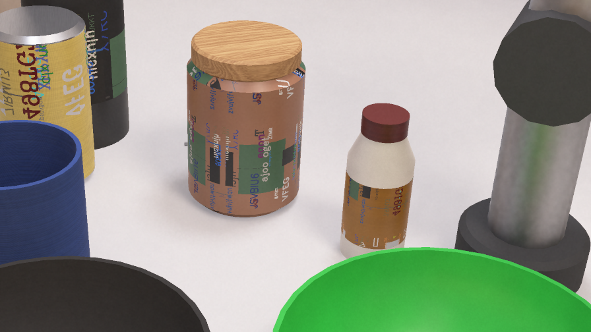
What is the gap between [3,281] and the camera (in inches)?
19.61

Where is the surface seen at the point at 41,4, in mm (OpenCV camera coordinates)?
(-185, -117, 674)

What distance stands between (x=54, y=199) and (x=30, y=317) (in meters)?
0.07

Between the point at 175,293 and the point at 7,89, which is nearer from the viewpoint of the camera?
the point at 175,293

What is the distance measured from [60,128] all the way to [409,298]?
9.37 inches

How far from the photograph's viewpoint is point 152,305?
1.636 feet

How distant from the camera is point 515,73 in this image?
1.713ft

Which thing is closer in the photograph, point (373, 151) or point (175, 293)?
point (175, 293)

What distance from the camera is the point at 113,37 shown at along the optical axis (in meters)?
0.70

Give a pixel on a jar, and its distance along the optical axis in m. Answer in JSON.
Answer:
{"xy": [245, 117], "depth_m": 0.615}

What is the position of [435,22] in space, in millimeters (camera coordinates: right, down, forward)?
(153, -157, 1012)

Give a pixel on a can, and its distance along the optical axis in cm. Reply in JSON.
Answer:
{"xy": [47, 72], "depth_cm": 62.8}

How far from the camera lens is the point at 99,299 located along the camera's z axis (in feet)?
1.67

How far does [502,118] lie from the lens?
2.681 feet

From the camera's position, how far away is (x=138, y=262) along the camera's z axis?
0.61 metres

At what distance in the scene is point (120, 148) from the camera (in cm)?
73.9

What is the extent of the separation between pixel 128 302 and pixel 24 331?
59 mm

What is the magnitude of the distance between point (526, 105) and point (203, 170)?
232 mm

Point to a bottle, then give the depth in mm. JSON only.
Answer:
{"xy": [378, 182], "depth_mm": 584}
